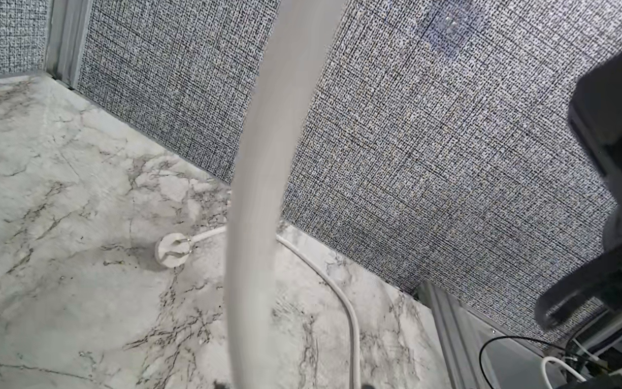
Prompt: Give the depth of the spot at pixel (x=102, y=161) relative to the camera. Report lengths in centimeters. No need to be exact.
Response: 40

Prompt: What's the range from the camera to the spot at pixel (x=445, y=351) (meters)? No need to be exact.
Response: 0.50

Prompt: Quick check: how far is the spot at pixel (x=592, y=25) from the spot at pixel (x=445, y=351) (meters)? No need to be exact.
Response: 0.45

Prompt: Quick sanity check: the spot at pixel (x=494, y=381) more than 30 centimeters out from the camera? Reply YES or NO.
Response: YES

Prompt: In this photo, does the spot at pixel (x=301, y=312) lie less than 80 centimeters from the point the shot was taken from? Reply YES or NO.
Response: YES

